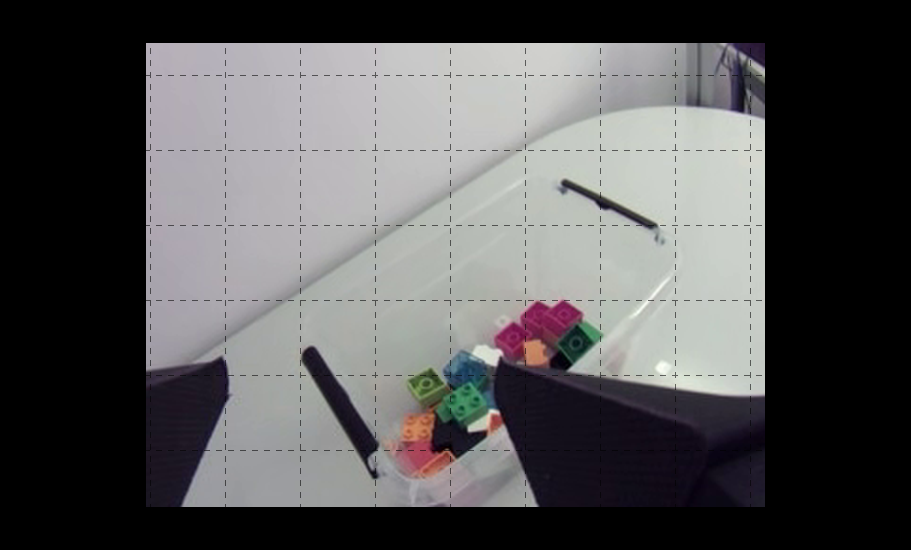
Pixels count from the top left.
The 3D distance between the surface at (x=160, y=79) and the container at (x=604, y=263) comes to 52.4 cm.
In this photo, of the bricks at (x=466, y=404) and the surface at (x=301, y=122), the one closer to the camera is the bricks at (x=466, y=404).
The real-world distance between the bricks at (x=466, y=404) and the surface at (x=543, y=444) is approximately 32.3 cm.
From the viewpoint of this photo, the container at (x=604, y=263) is 39.9 cm away.
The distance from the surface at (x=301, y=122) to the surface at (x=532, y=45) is 48.3 cm.
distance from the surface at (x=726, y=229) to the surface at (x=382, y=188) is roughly 54.8 cm
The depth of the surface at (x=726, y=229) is 55.3 cm.
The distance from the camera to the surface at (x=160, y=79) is 36.6 cm.
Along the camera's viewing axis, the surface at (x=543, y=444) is 9.2 cm out.
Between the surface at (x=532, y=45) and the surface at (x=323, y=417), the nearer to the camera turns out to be the surface at (x=323, y=417).
